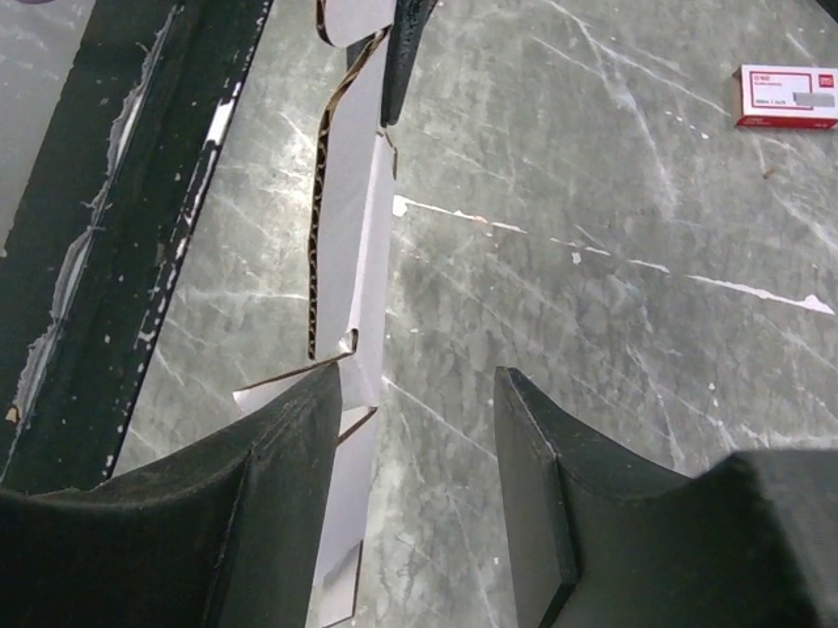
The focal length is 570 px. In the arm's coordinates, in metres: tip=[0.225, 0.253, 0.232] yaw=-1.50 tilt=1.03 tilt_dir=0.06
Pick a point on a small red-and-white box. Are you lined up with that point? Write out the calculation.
Small red-and-white box: at (791, 97)
Spot straight below the gripper: (426, 394)
Offset right in the image ≈ 0.249 m
Offset up in the image ≈ 0.199 m
Image right, in the arm's axes = (cos(yaw), sin(yaw)) = (cos(-1.50), sin(-1.50)) = (0.071, -0.997)
Image up, in the arm's axes = (-sin(yaw), cos(yaw)) = (0.997, 0.071)
Move = offset right · image right + offset up · image up = 0.249 · (0.071, -0.997) + 0.199 · (0.997, 0.071) = (0.216, -0.234) m
New position = tip + move = (0.225, 0.253) + (0.216, -0.234) = (0.441, 0.019) m
Distance to move = √(0.216² + (-0.234)²) = 0.318 m
Lined up (within 0.02 m)? 0.318 ≥ 0.02, so no
